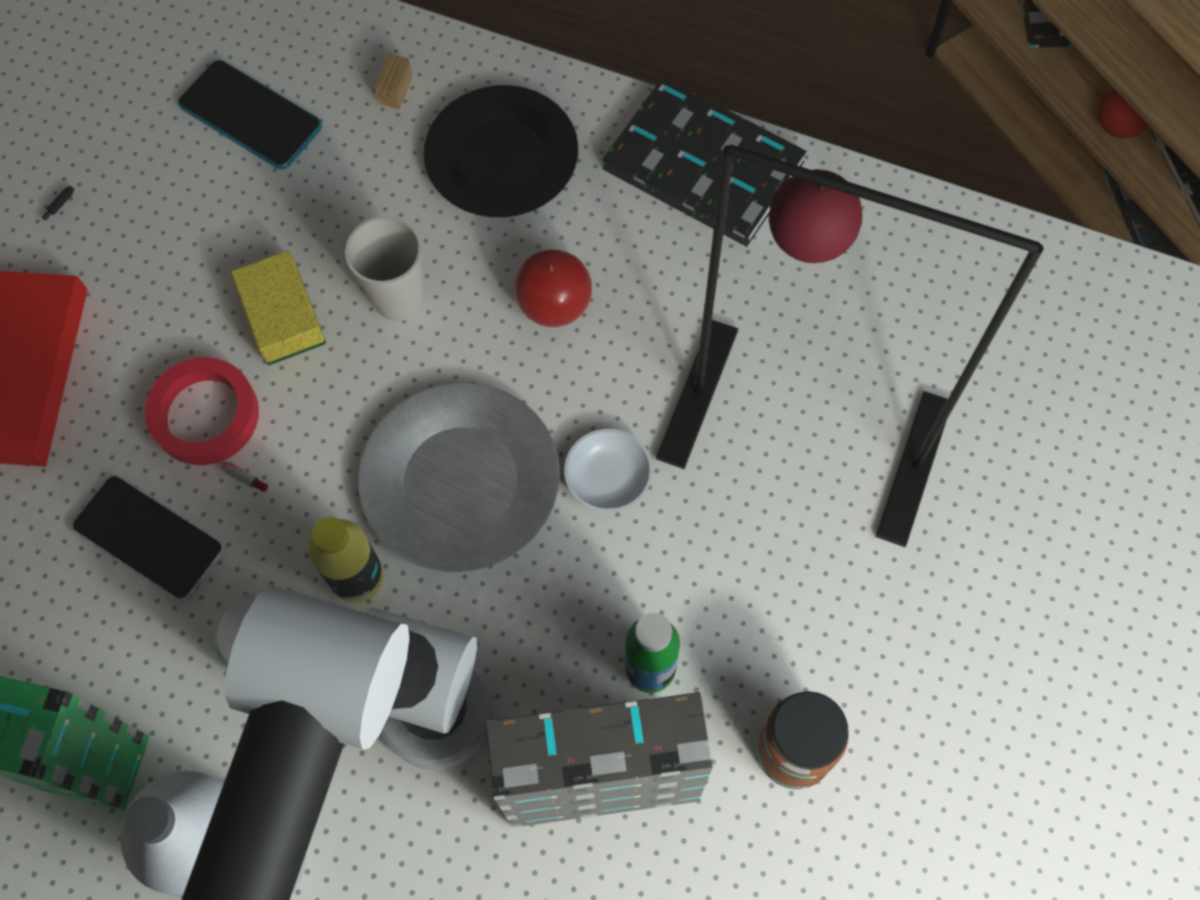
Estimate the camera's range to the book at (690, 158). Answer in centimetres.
148 centimeters
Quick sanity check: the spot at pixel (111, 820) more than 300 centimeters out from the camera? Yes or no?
no
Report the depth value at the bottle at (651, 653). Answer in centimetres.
118 centimeters
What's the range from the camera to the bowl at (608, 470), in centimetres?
137 centimeters
